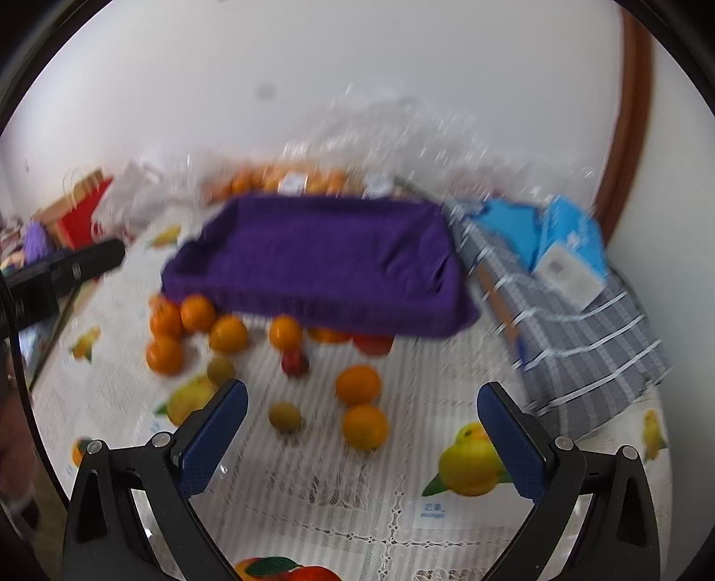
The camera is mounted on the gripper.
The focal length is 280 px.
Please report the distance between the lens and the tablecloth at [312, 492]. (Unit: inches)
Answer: 6.4 inches
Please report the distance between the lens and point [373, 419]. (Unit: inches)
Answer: 7.2 inches
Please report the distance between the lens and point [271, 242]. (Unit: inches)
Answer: 14.2 inches
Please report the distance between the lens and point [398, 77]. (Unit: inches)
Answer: 14.5 inches
